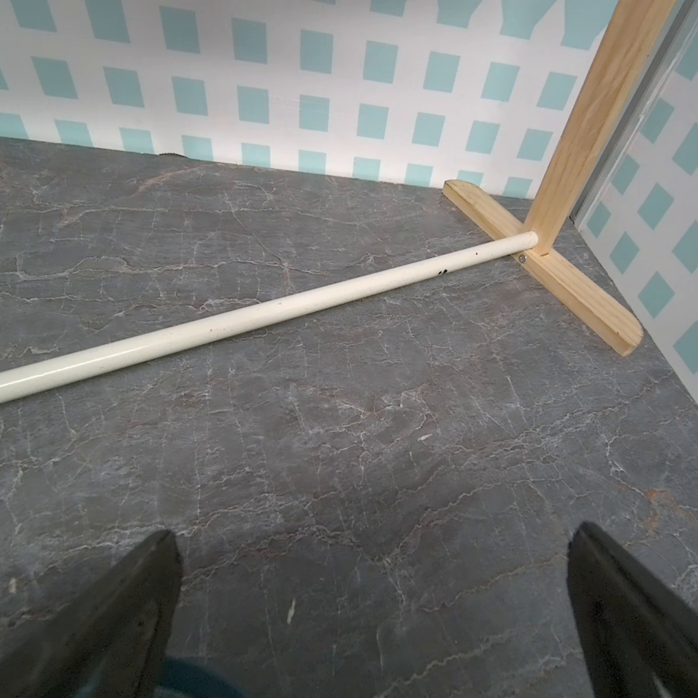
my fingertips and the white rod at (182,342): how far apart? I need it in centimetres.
18.8

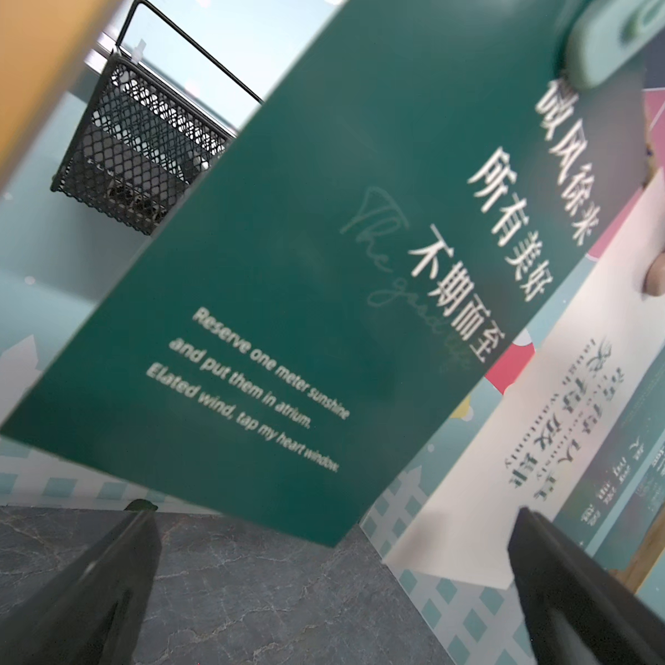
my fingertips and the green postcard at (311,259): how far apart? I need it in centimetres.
6.5

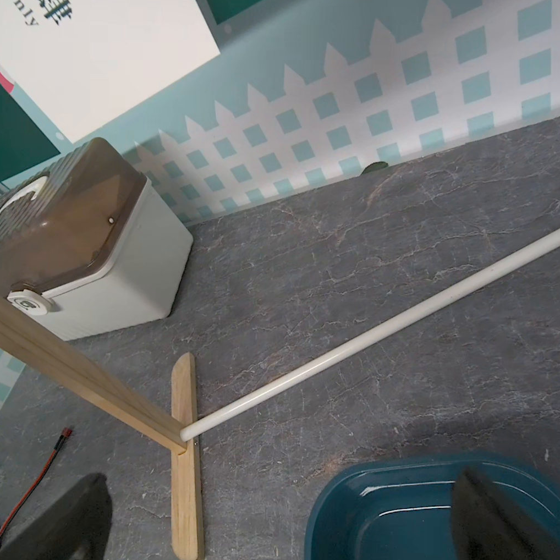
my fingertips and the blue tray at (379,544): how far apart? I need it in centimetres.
23.9

